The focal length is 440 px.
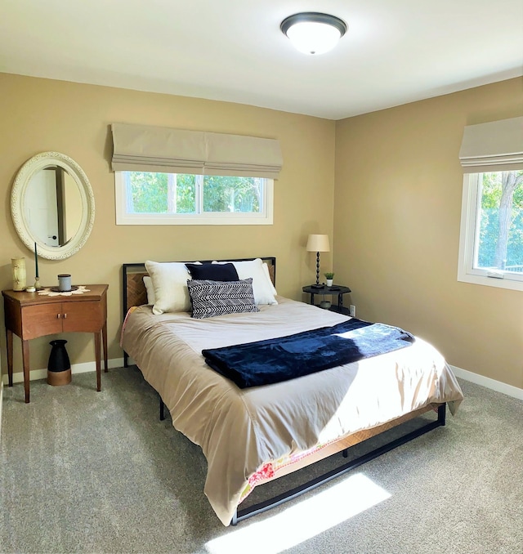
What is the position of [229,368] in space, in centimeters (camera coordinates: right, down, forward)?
(-17, 47, 226)

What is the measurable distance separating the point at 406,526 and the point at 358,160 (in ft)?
11.6

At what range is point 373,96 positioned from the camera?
385 centimetres

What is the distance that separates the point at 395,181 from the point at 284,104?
1.30m

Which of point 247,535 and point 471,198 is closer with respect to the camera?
point 247,535

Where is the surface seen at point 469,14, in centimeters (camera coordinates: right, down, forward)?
(107, -135, 226)

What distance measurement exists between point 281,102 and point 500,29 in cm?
208

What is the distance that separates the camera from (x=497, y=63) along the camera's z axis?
299 cm

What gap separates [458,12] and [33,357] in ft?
12.4

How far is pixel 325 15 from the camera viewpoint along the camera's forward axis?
2.30 metres

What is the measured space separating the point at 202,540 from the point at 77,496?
2.32 feet

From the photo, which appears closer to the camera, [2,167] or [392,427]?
[392,427]

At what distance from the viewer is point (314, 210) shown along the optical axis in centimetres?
486

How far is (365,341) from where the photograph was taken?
107 inches

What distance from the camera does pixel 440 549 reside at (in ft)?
6.22

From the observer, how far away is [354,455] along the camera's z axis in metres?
2.62

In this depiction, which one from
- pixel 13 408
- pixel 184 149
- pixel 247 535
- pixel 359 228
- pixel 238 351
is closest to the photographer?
pixel 247 535

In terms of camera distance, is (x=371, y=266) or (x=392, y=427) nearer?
(x=392, y=427)

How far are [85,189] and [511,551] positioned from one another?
11.9 feet

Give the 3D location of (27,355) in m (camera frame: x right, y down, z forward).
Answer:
(-1.67, 0.56, 3.14)

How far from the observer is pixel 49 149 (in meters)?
3.53

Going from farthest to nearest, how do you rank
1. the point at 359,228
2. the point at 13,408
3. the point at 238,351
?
1. the point at 359,228
2. the point at 13,408
3. the point at 238,351

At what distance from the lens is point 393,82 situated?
11.4 ft
